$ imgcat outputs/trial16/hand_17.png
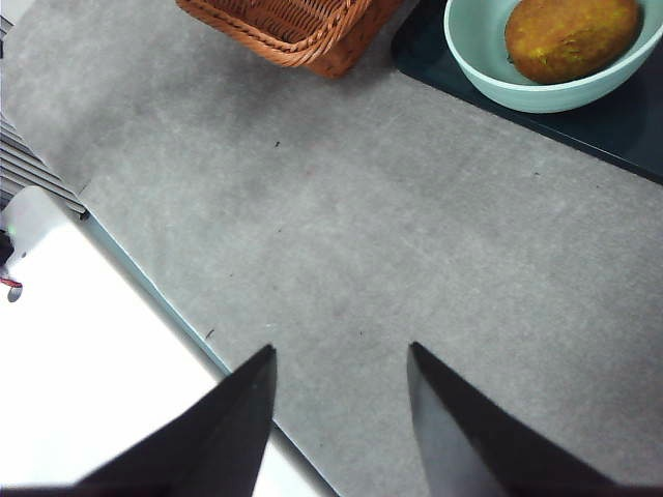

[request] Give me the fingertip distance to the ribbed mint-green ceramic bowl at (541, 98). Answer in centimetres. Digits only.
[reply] 20.6
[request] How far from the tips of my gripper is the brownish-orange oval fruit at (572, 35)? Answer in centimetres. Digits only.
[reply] 23.9
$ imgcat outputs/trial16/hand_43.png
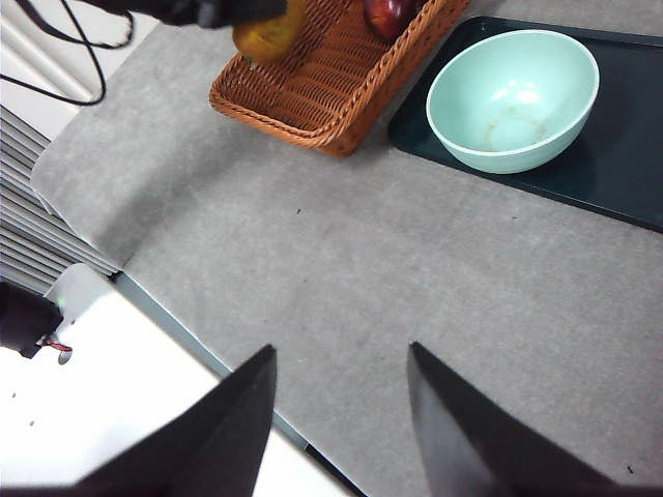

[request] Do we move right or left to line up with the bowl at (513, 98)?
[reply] right
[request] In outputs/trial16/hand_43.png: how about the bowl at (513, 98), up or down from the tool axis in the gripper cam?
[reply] up
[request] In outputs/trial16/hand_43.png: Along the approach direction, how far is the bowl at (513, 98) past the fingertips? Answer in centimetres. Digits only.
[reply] 31.0
